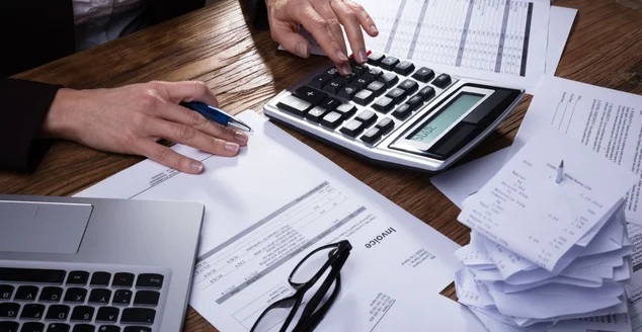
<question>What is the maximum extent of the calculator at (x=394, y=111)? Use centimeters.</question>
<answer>I'd put the calculator at (x=394, y=111) at 18.3 centimeters.</answer>
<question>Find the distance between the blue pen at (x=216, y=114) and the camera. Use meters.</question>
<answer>0.815 meters, roughly.</answer>
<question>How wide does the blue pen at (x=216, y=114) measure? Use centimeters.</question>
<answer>It measures about 1.0 centimeters.</answer>
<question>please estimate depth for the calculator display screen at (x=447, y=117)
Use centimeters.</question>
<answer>The camera is 78.3 centimeters from the calculator display screen at (x=447, y=117).</answer>
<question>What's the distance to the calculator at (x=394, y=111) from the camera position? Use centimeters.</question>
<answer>Around 79.2 centimeters.</answer>
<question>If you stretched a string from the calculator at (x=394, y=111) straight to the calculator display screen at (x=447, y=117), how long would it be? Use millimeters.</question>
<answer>I get 41 millimeters.</answer>
